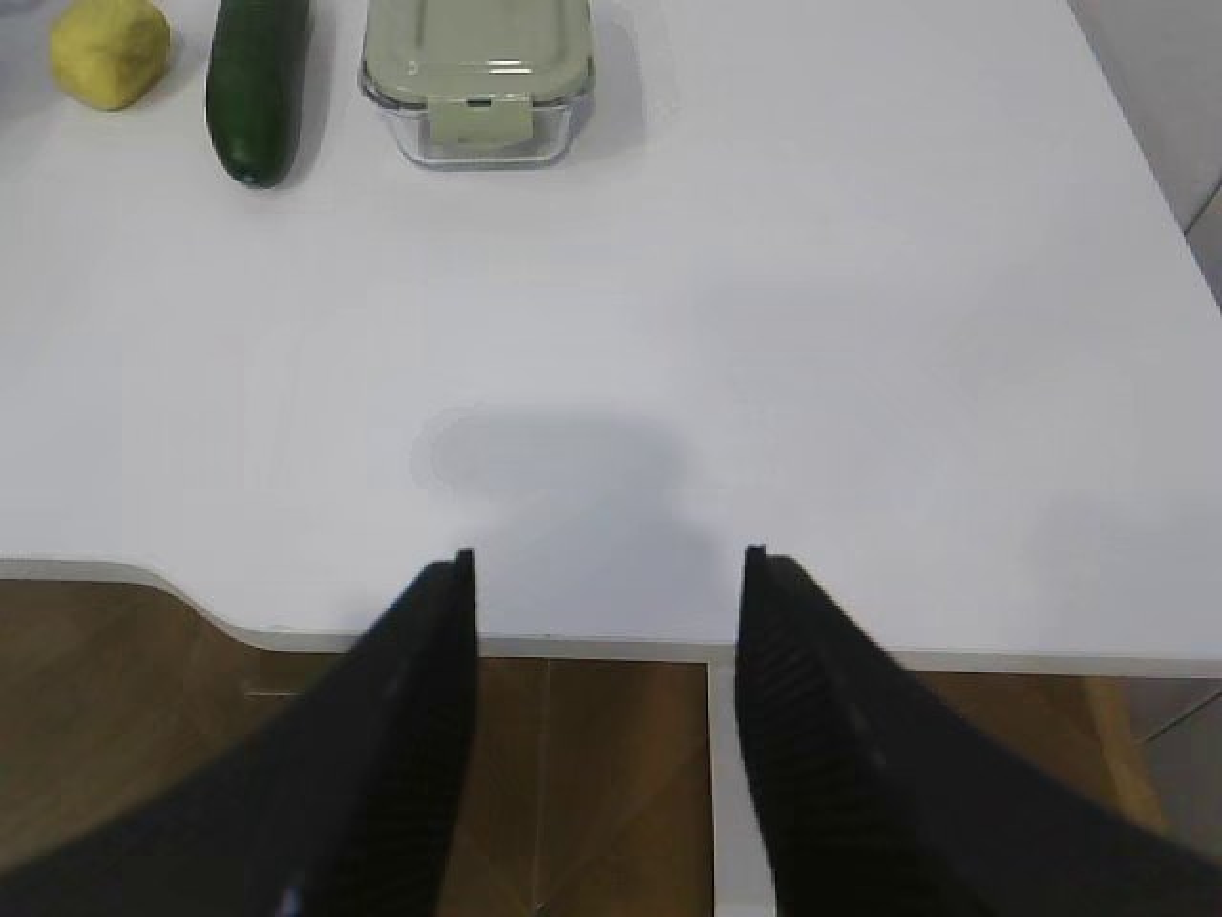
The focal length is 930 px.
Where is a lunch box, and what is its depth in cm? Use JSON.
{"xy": [474, 79], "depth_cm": 41.4}
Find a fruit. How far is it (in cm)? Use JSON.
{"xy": [107, 46], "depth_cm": 45.4}
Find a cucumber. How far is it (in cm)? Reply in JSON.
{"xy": [258, 81], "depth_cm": 44.6}
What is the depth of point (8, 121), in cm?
46.9
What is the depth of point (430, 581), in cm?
10.8
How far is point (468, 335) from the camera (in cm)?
40.2
